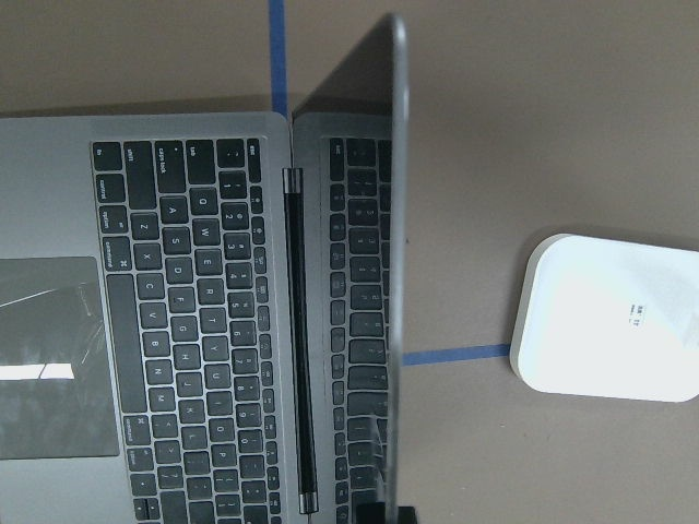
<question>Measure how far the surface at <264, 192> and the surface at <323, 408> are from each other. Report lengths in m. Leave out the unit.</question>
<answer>0.150</answer>
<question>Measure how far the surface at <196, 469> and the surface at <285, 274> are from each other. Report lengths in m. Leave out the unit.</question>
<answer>0.150</answer>
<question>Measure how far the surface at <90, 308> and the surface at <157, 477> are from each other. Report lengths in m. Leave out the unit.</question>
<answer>0.125</answer>
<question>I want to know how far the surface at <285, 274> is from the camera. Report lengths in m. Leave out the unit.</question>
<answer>0.331</answer>
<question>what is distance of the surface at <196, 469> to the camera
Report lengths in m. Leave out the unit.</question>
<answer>0.348</answer>
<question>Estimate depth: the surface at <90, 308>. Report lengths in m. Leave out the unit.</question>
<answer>0.326</answer>
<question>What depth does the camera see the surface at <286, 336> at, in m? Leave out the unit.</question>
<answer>0.338</answer>
